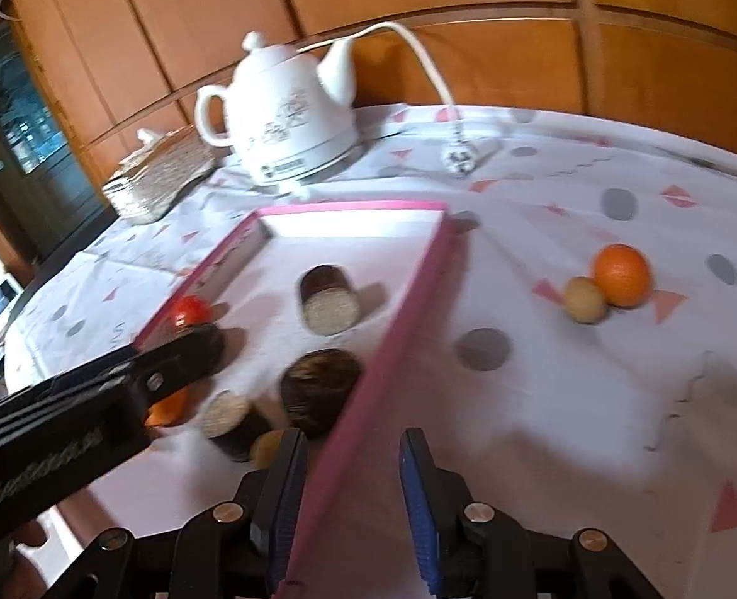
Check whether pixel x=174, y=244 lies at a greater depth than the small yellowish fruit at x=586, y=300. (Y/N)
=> Y.
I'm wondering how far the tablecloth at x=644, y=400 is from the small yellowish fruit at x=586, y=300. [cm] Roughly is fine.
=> 6 centimetres.
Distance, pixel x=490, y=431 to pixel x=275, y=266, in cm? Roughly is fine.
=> 22 centimetres.
